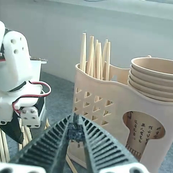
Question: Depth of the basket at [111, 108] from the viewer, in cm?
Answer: 20.2 cm

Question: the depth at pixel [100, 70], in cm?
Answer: 25.0 cm

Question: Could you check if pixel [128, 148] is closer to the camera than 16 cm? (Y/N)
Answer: N

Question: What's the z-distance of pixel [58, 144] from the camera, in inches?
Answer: 3.7 in

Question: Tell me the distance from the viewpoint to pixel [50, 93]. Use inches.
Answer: 18.3 in

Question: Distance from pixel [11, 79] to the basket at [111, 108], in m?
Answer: 0.121 m

